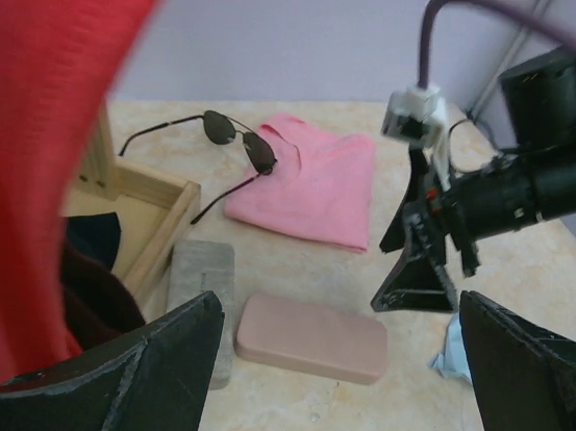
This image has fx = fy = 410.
The pink case near x=290, y=334 is approximately seventy-four millimetres in width.
Measured in 3D, the distance from the pink cloth near x=314, y=197 to the pink case near x=290, y=334 is two hundred nineteen millimetres.
Physically, the pink case near x=290, y=334 is about one hundred sixty millimetres in length.
The actual distance between the red knit garment near x=64, y=46 and the light-blue cloth near x=450, y=362 is close to four hundred eighty-six millimetres.
The pink case near x=290, y=334 has a depth from the camera of four hundred twenty-nine millimetres.
